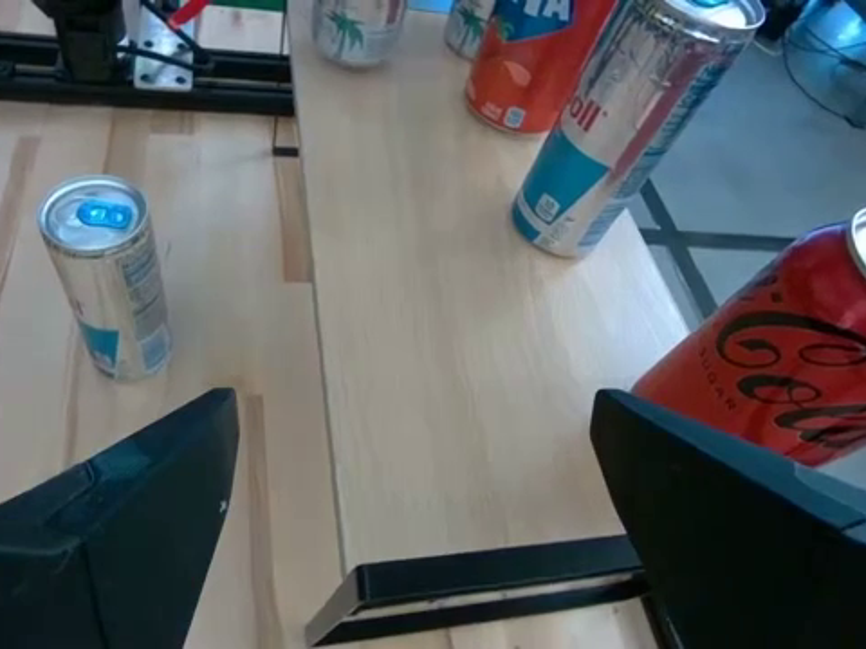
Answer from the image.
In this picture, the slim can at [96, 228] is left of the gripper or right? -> I'm going with left.
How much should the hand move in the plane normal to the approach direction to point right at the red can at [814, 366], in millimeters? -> It's 123 mm right and 20 mm down in the gripper's frame.
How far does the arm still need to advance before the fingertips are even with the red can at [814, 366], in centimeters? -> Still 6.6 cm.
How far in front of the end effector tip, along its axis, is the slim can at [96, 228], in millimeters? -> Estimated 193 mm.
